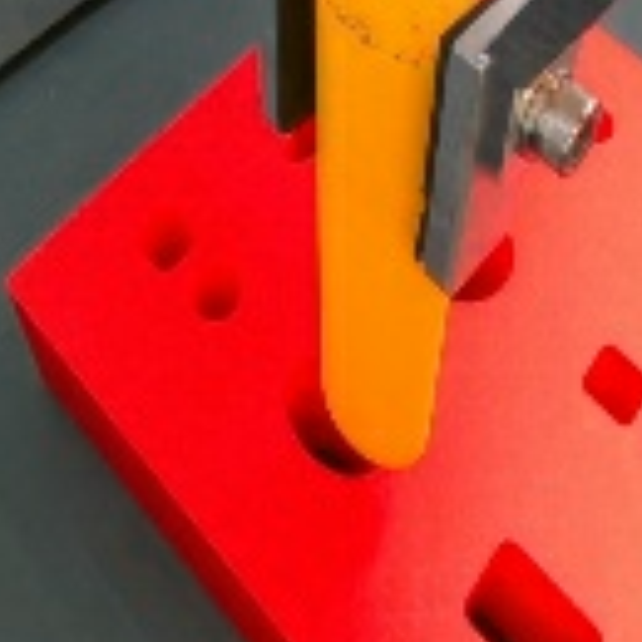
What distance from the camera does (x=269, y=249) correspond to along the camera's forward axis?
0.272m

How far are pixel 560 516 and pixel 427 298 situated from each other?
0.097 metres

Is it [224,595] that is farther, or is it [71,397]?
[71,397]

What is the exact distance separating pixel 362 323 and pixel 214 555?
0.089 m

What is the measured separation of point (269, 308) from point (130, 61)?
166 mm

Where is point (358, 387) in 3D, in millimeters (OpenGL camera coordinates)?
(9, -12, -186)

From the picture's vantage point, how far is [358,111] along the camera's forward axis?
137mm

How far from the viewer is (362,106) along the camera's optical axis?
5.35 inches

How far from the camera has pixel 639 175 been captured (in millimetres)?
290

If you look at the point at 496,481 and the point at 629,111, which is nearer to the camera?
the point at 496,481

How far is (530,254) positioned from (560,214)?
1.9cm

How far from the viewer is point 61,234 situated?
0.890 feet

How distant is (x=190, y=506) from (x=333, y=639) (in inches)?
2.03

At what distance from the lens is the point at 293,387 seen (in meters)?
0.258

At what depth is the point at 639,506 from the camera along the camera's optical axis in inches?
9.25

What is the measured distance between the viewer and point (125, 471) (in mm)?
272

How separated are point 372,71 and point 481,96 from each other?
2.4 centimetres

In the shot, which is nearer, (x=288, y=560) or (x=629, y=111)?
(x=288, y=560)

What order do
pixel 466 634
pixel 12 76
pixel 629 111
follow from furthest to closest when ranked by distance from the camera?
pixel 12 76, pixel 629 111, pixel 466 634

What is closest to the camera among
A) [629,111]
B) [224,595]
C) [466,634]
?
[466,634]

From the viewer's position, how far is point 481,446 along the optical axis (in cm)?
24.2

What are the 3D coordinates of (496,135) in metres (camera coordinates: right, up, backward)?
(0.027, 0.021, -0.119)

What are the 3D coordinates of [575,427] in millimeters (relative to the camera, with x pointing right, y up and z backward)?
(81, -25, -246)
